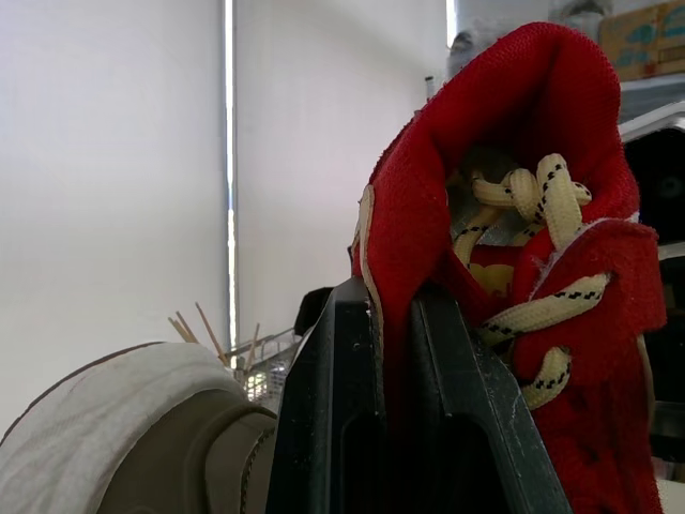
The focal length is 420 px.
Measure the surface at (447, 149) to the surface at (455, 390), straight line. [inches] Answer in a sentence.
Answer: The estimated distance from the surface at (455, 390) to the surface at (447, 149) is 1.9 in.
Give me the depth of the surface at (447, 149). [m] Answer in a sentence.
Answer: The estimated depth of the surface at (447, 149) from the camera is 0.085 m.
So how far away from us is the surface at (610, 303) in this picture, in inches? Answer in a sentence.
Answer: Looking through the camera, the surface at (610, 303) is about 2.9 in away.
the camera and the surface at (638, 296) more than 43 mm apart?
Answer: yes
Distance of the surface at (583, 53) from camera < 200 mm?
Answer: yes
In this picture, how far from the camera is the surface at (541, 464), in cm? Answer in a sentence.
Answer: Seen from the camera, the surface at (541, 464) lies at a depth of 5.6 cm.
